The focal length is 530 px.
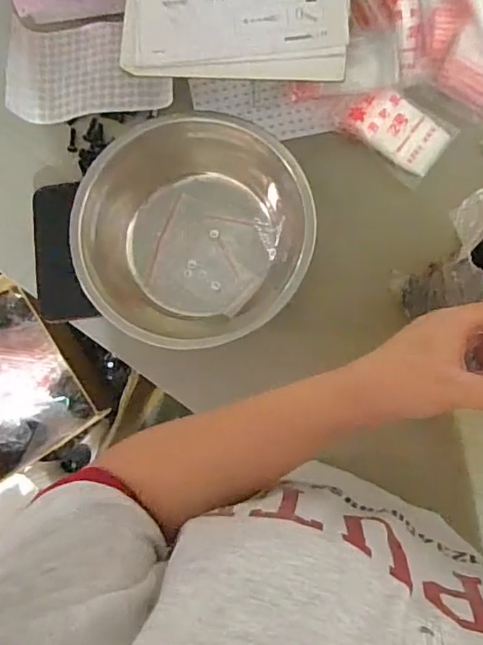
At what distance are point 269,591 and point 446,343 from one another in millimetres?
193

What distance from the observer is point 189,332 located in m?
0.599

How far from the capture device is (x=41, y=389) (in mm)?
1004

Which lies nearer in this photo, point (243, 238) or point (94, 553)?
point (94, 553)

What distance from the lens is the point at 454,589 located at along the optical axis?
32.5 cm

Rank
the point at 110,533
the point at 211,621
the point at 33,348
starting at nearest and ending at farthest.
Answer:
the point at 211,621
the point at 110,533
the point at 33,348

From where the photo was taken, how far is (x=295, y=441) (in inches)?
14.13

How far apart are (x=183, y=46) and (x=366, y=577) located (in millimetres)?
514

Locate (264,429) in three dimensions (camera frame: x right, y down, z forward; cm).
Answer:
(1.5, 7.2, 35.7)

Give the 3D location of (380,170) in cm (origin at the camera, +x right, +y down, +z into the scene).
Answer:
(16.0, -17.5, 61.6)

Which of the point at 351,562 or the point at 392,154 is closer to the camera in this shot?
the point at 351,562

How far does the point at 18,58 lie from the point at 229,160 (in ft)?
0.996

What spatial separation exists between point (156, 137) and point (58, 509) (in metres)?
0.398

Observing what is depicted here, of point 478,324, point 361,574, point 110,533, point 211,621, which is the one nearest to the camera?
point 211,621

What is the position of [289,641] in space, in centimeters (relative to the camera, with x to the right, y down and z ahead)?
(2.1, 14.0, 23.3)

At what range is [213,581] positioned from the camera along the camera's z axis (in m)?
0.249

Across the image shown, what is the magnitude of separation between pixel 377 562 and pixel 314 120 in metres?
0.502

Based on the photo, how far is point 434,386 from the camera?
0.343 meters

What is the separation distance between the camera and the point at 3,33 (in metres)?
0.673

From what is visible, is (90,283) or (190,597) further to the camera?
(90,283)

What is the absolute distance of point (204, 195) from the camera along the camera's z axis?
635mm

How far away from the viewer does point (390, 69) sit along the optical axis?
0.616 meters

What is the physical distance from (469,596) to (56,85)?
685 millimetres
